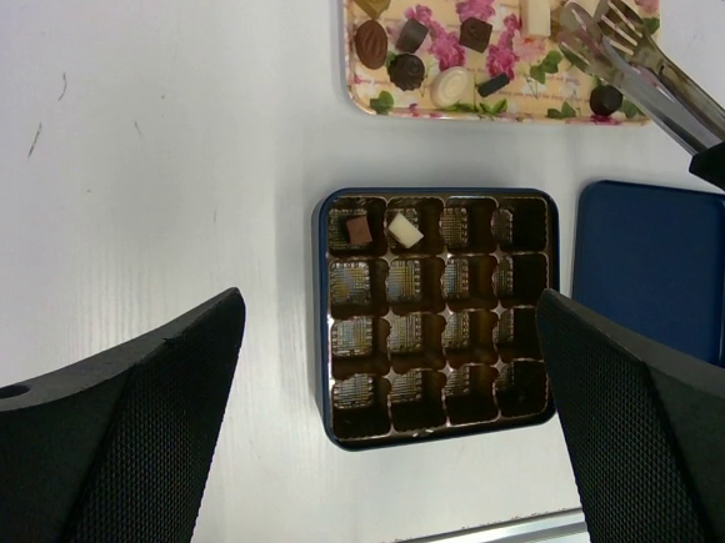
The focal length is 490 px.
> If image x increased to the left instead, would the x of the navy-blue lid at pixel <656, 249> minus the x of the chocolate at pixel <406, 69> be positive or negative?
Negative.
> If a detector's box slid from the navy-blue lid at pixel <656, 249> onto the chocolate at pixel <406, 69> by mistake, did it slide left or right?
Left.
